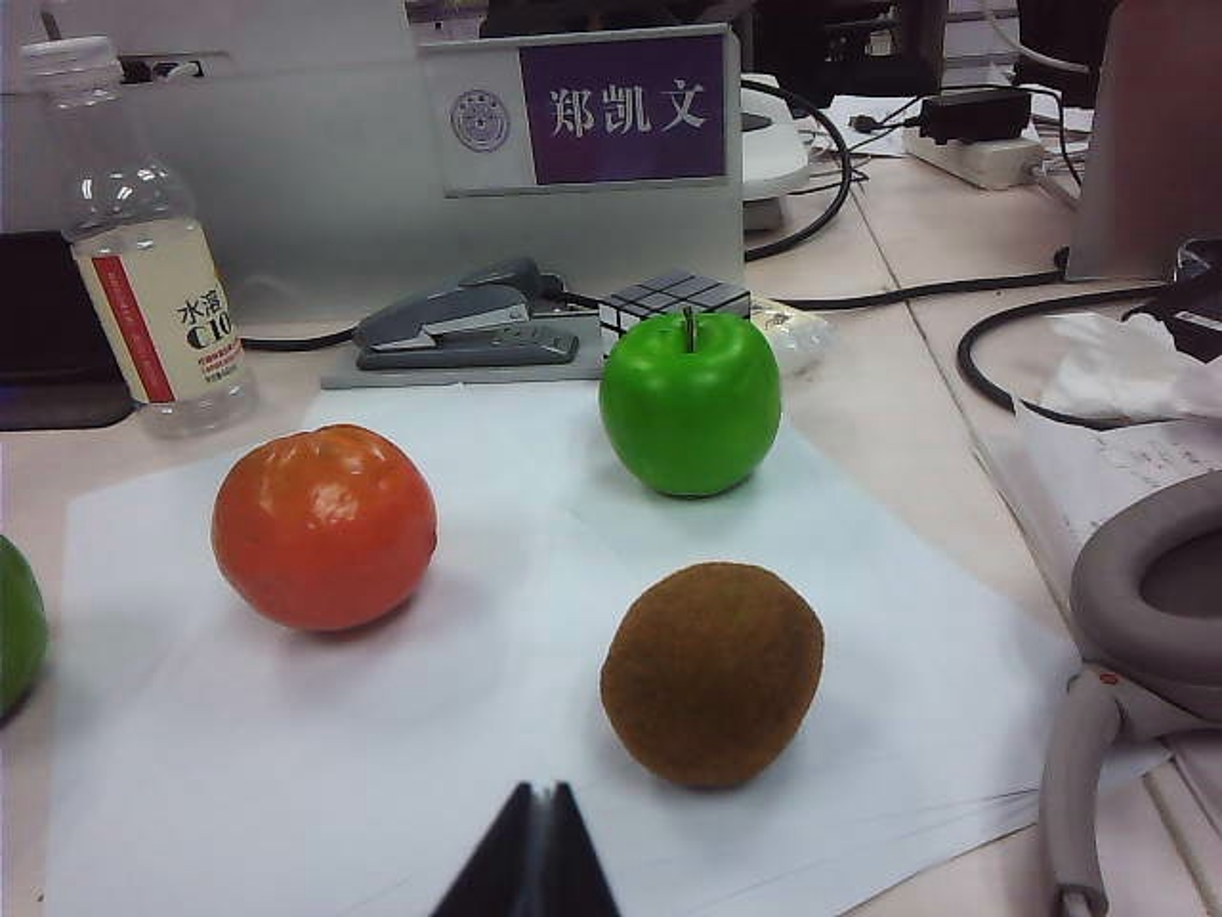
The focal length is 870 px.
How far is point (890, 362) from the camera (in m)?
0.491
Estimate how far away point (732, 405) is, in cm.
35.6
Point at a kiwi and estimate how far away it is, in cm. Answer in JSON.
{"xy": [715, 658], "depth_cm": 23.2}
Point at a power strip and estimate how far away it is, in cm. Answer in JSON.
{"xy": [990, 163], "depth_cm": 73.8}
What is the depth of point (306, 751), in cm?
28.7
